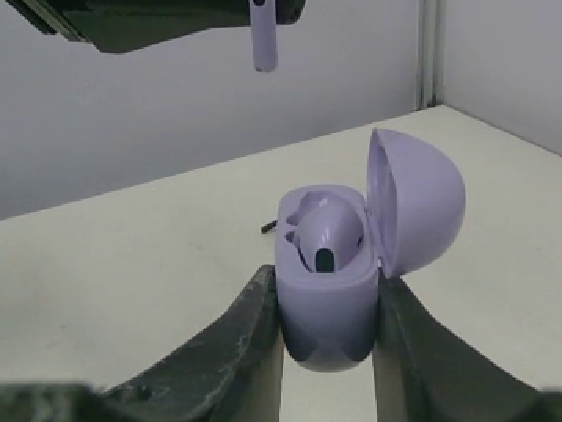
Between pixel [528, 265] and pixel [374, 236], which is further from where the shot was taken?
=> pixel [528, 265]
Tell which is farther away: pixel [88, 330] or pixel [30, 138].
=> pixel [30, 138]
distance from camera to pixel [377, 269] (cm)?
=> 11.8 cm
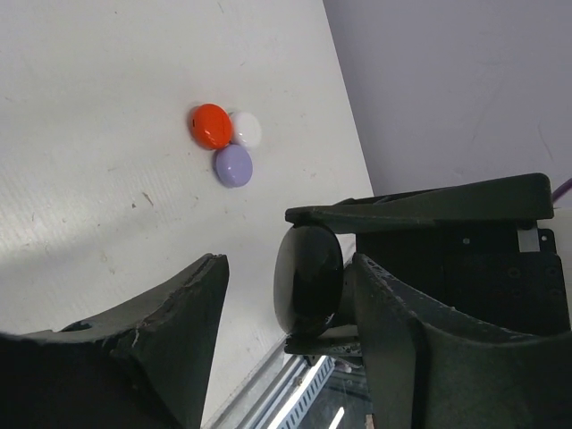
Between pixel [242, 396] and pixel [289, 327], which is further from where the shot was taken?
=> pixel [242, 396]
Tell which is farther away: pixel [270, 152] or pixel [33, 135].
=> pixel [270, 152]
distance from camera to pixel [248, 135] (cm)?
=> 41.6 cm
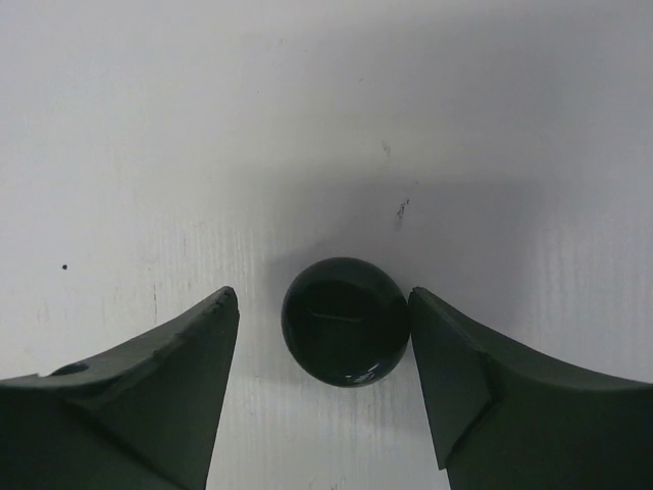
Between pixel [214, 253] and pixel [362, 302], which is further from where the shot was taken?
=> pixel [214, 253]
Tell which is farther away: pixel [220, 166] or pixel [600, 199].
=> pixel [220, 166]
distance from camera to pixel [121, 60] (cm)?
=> 18.1 cm
